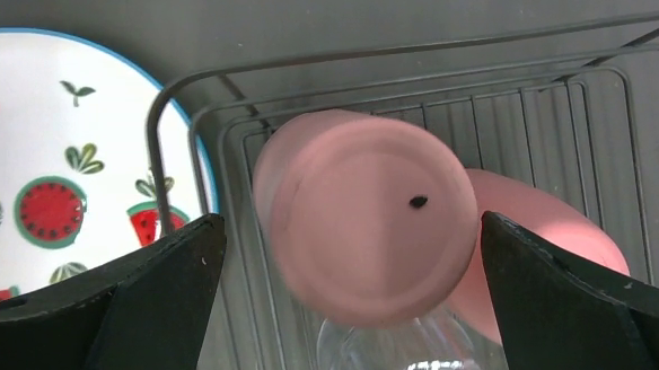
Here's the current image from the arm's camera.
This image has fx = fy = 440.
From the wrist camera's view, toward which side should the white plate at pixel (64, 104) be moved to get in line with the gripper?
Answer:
Right
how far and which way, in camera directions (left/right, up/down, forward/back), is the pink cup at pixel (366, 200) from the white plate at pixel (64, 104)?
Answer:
17 cm to the right; 5 cm down; 13 cm back
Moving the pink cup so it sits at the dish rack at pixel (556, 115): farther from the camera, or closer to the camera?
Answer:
Farther
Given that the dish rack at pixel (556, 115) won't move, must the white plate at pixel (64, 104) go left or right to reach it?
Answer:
Right
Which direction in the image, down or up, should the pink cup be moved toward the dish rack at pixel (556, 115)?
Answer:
Up
